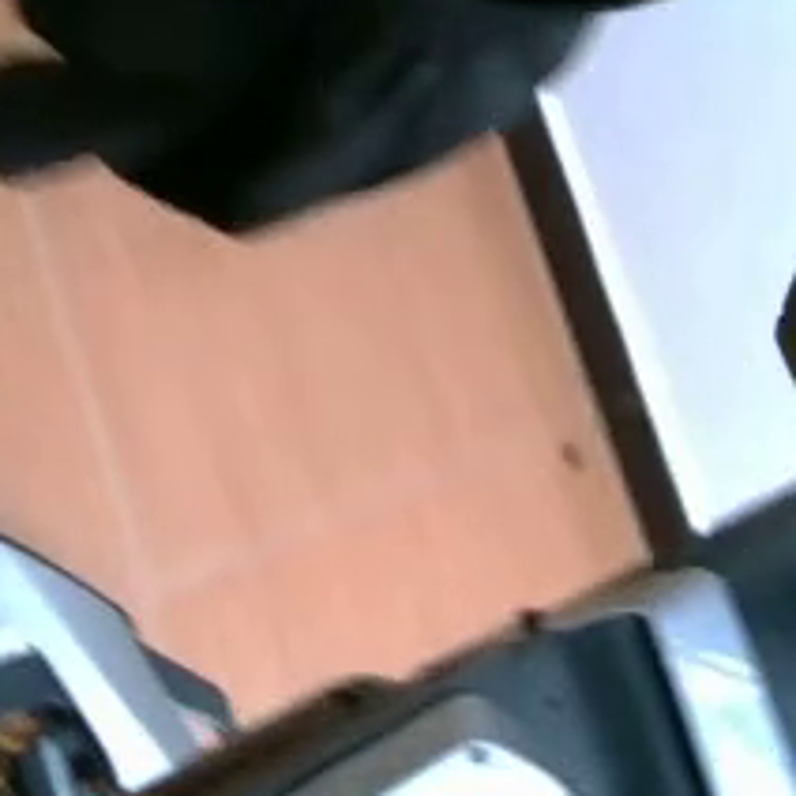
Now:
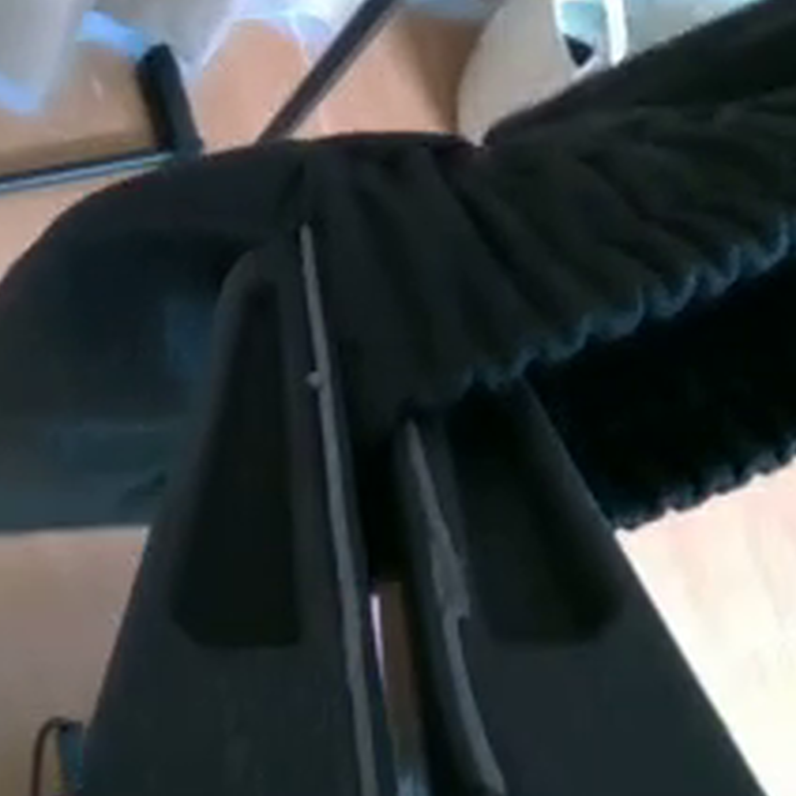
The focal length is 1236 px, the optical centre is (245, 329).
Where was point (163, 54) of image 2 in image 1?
out of view
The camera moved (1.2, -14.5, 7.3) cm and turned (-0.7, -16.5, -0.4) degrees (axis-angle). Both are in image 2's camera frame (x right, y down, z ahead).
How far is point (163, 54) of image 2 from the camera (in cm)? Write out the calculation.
In image 1: out of view, so can't triangulate
Depth ~ 134.5 cm
